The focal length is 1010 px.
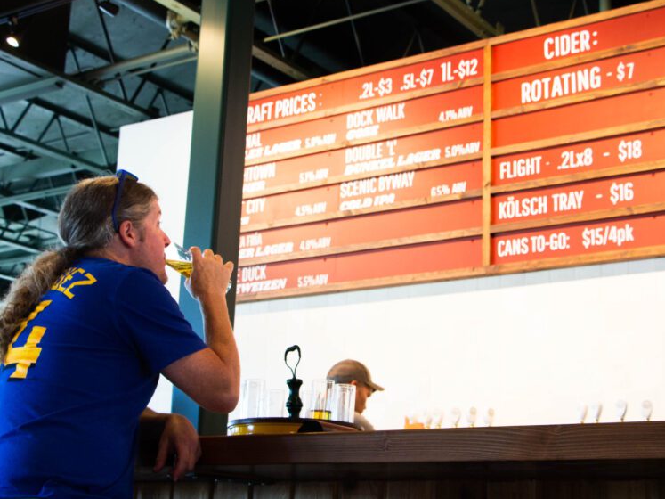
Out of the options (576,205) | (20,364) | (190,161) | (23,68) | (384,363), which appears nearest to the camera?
(20,364)

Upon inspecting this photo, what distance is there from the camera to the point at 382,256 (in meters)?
5.60

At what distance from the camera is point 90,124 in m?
10.7

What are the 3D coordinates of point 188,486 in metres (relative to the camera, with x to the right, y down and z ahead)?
(-0.40, 0.67, 2.84)

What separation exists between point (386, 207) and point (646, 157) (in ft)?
4.83

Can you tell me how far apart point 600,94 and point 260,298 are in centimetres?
233

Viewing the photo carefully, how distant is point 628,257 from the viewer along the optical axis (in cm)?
471

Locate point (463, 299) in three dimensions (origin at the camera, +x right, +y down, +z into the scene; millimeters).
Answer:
(713, 274, 5504)

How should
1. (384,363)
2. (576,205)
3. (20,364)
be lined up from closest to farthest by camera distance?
(20,364)
(576,205)
(384,363)

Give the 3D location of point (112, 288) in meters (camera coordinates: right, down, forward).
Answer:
(-0.47, 0.08, 2.17)

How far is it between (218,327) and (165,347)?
0.73ft

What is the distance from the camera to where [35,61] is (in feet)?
25.7

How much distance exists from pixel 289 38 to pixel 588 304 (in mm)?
4094

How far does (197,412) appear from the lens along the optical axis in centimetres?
311

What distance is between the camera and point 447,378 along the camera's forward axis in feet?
18.1

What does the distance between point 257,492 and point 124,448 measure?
2.13 ft

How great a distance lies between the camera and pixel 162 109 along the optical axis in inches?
402

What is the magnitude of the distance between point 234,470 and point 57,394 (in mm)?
519

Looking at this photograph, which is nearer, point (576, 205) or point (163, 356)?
point (163, 356)

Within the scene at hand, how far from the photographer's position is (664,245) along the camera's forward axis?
4617 mm

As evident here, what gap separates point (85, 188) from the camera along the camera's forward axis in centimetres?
242

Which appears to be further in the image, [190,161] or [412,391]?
[412,391]

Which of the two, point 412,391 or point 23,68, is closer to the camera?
point 412,391
